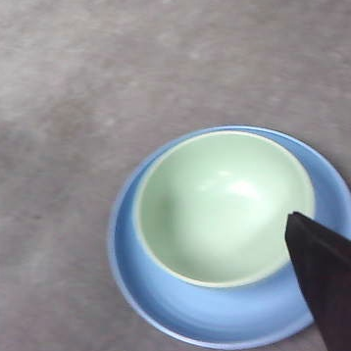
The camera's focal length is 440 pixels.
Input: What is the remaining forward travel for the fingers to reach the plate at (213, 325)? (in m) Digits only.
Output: 0.155
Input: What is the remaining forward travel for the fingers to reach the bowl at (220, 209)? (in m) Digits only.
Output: 0.239
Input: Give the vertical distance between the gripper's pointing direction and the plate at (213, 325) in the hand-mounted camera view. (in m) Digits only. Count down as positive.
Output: 0.195
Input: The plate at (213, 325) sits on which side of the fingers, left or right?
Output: right
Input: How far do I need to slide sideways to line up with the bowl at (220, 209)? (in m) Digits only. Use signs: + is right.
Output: 0.087
